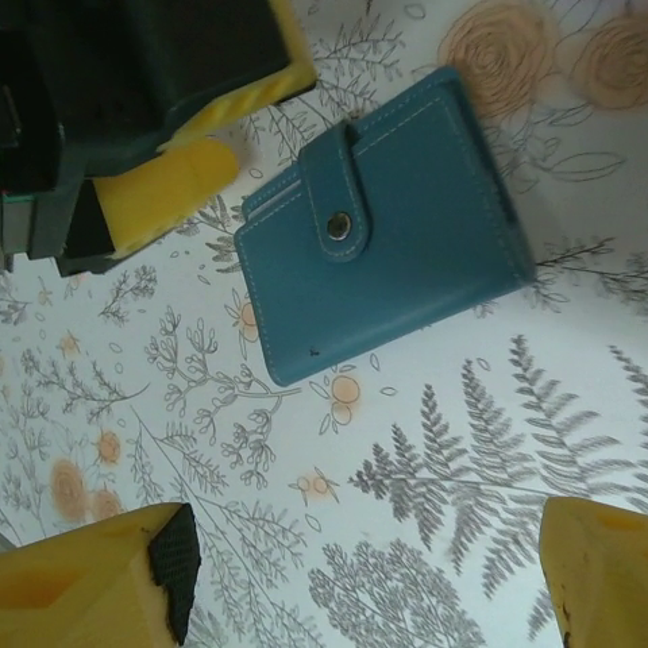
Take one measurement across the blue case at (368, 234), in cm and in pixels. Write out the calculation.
Real span ~ 7.7 cm
Edges: (326, 133), (408, 331)
Span in pixels = sqrt((408 - 326)**2 + (331 - 133)**2) = 214 px
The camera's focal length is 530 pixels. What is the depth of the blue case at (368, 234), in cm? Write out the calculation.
Depth = focal length * real span / span in pixels = 530 * 7.7 / 214 = 19.1 cm
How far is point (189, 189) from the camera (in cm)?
20.3
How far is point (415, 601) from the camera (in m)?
0.199
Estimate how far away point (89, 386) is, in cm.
30.4
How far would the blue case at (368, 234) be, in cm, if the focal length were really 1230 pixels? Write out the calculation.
Depth = focal length * real span / span in pixels = 1230 * 7.7 / 214 = 44.3 cm
